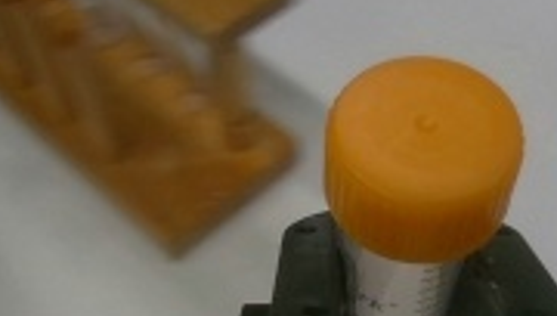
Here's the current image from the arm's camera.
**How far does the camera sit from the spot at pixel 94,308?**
0.237 metres

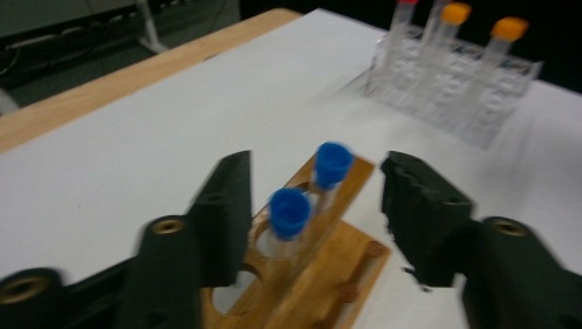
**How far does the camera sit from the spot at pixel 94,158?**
0.283 metres

